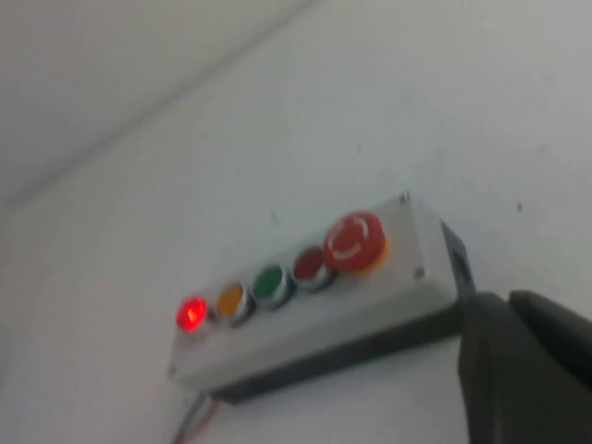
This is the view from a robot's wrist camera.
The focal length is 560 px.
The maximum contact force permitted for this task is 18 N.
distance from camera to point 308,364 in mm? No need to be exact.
367 mm
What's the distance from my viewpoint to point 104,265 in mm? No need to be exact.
742 mm
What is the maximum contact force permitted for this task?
The maximum permitted contact force is 18 N.
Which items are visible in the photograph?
A control box with coloured buttons and an indicator light, a cable, and a dark gripper part.
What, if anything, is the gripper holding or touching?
The gripper does not appear to be holding or touching anything.
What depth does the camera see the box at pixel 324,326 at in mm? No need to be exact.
324 mm
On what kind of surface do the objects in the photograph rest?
A plain, pale surface.
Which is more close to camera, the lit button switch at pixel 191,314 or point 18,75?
The lit button switch at pixel 191,314
